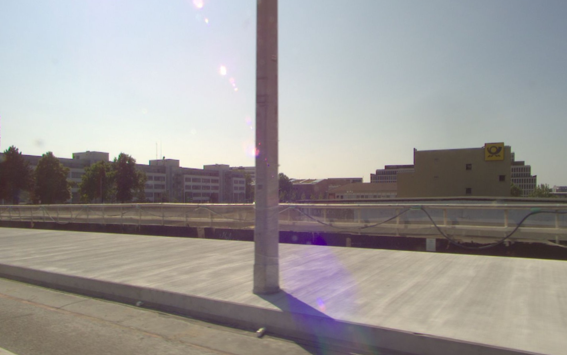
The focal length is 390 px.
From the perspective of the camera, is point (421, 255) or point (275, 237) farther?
point (421, 255)

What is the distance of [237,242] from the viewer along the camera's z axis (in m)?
11.6

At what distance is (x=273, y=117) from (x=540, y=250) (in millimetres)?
6696

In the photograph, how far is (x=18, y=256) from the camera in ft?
31.5

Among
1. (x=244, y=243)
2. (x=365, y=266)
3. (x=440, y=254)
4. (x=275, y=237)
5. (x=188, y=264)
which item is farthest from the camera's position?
(x=244, y=243)

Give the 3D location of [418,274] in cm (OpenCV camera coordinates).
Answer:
(233, 161, 675)

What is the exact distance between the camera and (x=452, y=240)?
30.5 feet

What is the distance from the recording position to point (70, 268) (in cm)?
792

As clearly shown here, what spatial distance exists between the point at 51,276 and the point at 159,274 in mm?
2330

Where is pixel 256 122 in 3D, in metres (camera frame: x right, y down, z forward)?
(-0.38, -0.74, 5.54)

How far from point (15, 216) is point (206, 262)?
60.0ft

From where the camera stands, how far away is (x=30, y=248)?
11.3 meters

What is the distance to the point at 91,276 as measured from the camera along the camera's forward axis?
23.1ft

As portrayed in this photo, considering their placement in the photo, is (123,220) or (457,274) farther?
(123,220)

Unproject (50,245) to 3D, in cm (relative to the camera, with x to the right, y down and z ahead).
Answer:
(-703, 197, 1173)

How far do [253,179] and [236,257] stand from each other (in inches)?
138

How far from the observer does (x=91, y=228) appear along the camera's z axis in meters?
17.3

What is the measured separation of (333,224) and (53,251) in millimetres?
7581

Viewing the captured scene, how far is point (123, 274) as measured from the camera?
711 centimetres

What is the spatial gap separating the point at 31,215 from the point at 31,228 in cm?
220

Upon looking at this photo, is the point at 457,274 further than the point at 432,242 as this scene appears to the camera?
No

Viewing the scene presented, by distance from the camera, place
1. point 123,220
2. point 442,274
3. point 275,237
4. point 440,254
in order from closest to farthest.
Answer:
point 275,237 < point 442,274 < point 440,254 < point 123,220

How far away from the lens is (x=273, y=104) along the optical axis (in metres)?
5.72
